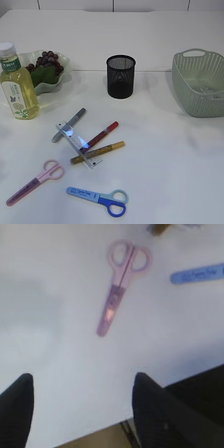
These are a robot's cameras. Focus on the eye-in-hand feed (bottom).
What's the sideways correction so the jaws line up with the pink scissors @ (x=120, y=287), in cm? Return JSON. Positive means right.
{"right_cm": 4.8}
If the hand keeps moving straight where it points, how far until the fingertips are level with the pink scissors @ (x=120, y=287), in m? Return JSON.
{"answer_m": 0.186}
